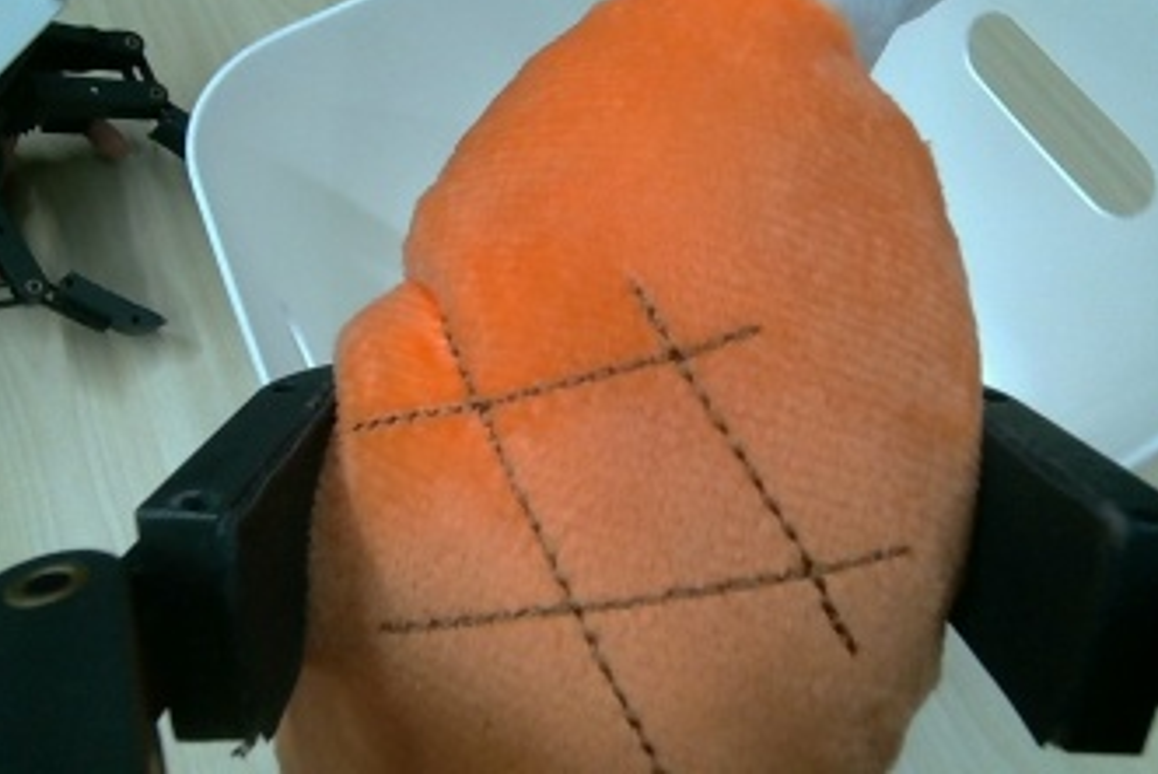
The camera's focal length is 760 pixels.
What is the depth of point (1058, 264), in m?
0.27
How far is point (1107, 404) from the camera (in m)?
0.25
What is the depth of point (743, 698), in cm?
6.2
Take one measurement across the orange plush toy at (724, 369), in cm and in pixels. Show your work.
True span ≈ 6.1 cm
Edges: (337, 369), (977, 369)
Apparent span = 977 - 337 = 640 px
